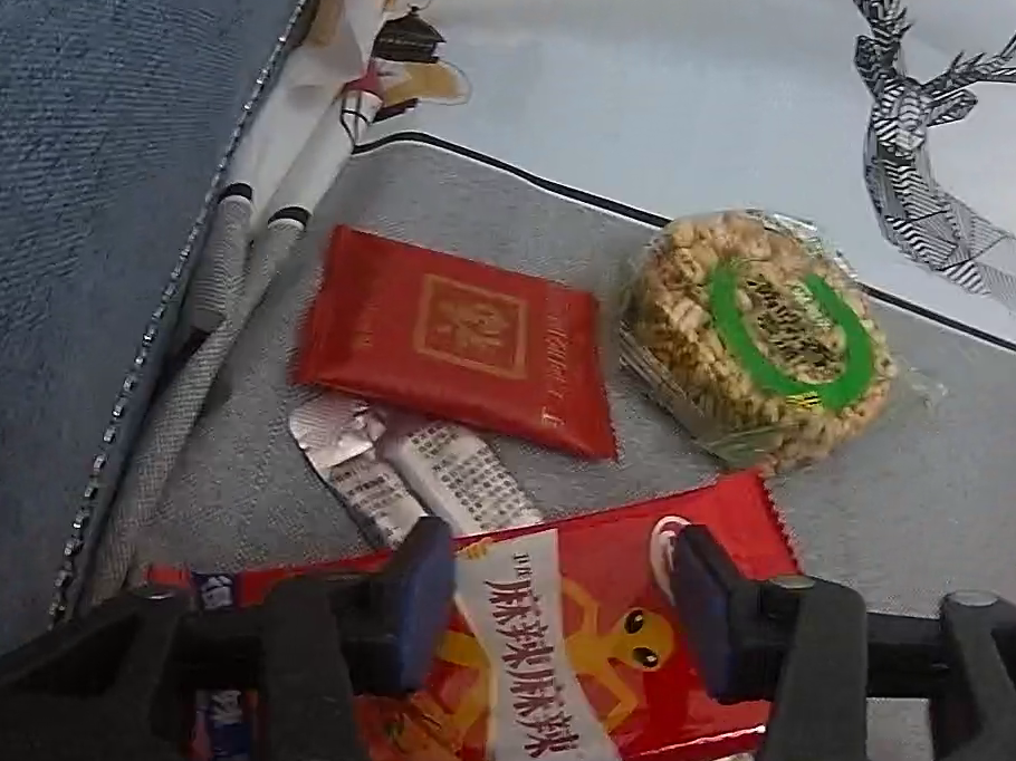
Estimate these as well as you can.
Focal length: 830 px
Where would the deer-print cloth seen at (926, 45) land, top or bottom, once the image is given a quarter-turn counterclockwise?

top

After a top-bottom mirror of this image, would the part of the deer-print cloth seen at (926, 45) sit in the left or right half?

right

